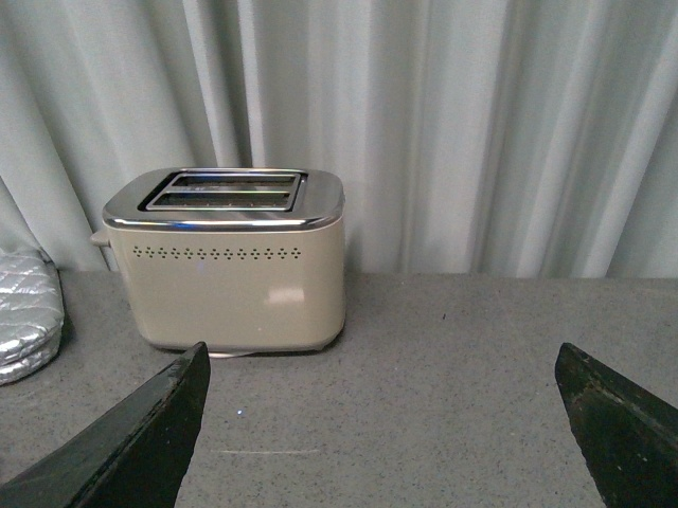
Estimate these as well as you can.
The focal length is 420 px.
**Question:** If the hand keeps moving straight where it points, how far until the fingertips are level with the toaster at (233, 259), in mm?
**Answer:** 290 millimetres

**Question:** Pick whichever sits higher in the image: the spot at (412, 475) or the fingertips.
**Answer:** the fingertips

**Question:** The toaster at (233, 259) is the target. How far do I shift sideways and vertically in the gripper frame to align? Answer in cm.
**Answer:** left: 11.5 centimetres / down: 14.3 centimetres

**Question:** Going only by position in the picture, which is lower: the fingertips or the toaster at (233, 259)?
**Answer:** the fingertips

